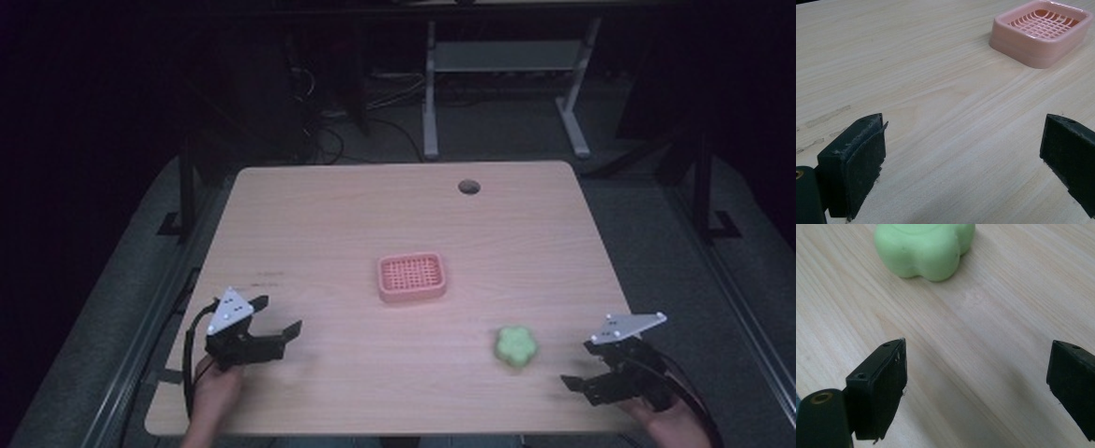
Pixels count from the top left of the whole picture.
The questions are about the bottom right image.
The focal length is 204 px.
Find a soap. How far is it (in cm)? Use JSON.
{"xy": [924, 246], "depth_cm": 11.3}
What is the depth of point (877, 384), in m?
0.065
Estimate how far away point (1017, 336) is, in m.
0.131
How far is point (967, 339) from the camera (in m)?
0.132
